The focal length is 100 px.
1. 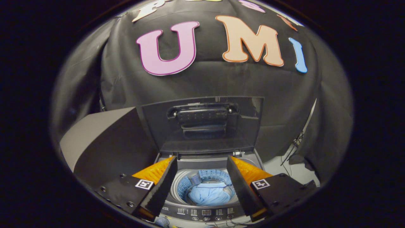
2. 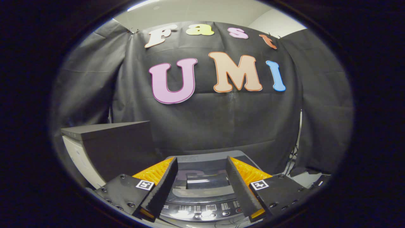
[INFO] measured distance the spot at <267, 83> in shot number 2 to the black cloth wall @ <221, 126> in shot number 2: 46.5 cm.
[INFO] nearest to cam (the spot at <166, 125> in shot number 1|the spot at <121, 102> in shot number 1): The spot at <166, 125> in shot number 1.
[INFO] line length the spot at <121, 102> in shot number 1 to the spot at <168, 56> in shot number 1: 38.6 cm.
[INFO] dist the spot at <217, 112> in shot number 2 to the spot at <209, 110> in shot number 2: 5.0 cm.
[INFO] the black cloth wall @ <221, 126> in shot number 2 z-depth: 58.4 cm.
